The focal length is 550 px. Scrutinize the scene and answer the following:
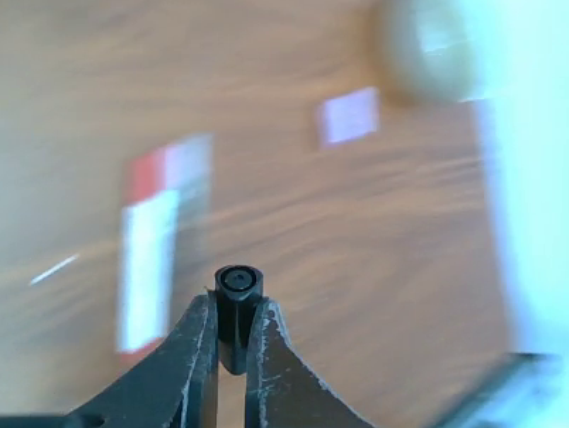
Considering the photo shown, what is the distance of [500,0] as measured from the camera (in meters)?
0.800

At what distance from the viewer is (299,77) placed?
48.0 centimetres

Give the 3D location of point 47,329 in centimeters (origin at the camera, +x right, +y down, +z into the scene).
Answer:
(-12.7, 6.2, 29.0)

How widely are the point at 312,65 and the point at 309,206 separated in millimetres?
129

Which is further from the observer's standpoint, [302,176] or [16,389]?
[302,176]

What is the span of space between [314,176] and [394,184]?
5.29 inches

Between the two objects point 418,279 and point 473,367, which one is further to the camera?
point 473,367

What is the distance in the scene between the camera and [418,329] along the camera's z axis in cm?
58.5

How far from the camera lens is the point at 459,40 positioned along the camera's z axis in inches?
25.25

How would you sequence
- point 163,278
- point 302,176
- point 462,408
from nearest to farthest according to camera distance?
point 163,278 → point 302,176 → point 462,408

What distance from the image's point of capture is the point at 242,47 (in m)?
0.430

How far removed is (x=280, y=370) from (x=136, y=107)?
0.289 meters

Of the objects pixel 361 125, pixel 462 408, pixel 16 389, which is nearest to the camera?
pixel 16 389

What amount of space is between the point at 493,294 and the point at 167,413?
741 mm

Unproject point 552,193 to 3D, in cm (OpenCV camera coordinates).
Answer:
(37.6, -2.9, 78.2)

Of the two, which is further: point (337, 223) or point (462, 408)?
point (462, 408)

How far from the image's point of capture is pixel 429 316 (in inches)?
23.90

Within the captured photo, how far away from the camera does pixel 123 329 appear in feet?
1.065

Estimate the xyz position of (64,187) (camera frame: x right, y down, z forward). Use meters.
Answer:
(-0.124, -0.015, 0.307)

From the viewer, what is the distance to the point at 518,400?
0.768m

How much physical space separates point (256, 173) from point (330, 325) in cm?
14.8

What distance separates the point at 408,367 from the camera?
1.849 ft

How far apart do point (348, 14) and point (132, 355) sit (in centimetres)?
39.3
